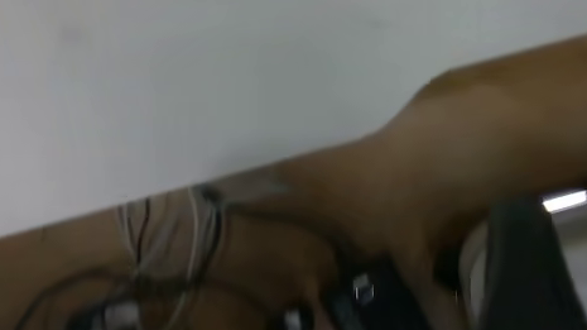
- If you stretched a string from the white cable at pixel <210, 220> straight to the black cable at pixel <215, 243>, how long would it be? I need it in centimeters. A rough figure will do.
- approx. 3cm
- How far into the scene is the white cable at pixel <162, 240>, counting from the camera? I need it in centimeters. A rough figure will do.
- approx. 90cm
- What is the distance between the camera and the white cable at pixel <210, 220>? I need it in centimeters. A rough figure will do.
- approx. 91cm
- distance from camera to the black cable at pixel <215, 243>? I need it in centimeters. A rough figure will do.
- approx. 91cm
